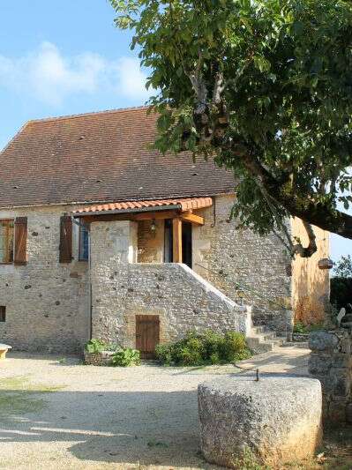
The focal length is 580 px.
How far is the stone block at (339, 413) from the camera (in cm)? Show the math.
Opposite edges: (338, 399), (338, 424)
True size ~ 29.3 cm
Size in pixels = 424 - 399 = 25 px
Distance = focal length * true size / size in pixels = 580 * 29.3 / 25 = 679.8 cm
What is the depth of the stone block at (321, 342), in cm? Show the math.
Opposite edges: (308, 341), (338, 340)
True size ~ 37.3 cm
Size in pixels = sqrt((338 - 308)**2 + (341 - 340)**2) = 30 px
Distance = focal length * true size / size in pixels = 580 * 37.3 / 30 = 721.1 cm
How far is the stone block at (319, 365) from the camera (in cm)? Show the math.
Opposite edges: (307, 364), (331, 364)
True size ~ 28.7 cm
Size in pixels = 331 - 307 = 24 px
Distance = focal length * true size / size in pixels = 580 * 28.7 / 24 = 693.6 cm
